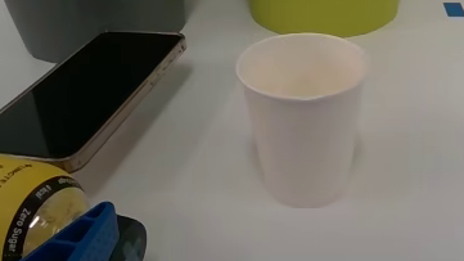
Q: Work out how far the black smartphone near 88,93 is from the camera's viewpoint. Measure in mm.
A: 327
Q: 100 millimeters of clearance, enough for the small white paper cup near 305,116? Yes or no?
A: yes
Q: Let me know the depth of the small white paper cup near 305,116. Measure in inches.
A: 9.6
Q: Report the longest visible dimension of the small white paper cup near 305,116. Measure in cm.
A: 9.9
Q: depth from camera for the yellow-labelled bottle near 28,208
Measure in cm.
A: 21.3
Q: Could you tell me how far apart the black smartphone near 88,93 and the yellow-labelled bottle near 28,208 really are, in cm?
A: 12.4
